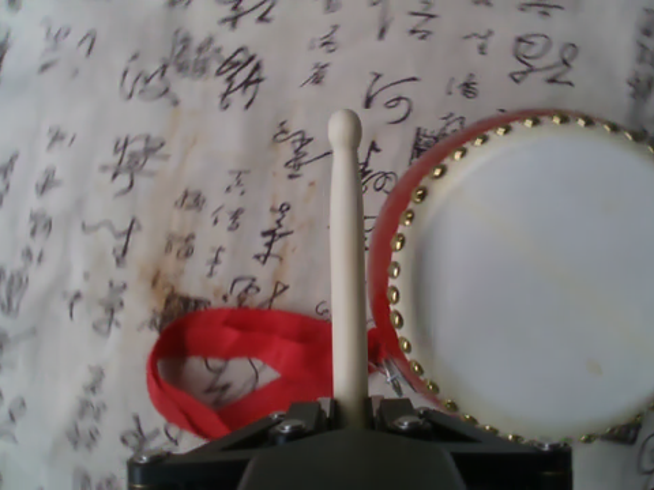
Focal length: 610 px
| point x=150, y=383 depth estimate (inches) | 16.0 |
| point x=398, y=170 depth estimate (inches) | 16.0 |
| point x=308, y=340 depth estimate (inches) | 15.7 |
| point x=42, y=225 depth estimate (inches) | 16.7 |
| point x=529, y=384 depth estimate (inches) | 11.6 |
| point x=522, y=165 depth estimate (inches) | 11.4 |
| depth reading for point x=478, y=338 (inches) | 11.6 |
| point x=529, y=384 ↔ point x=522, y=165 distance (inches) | 4.2 |
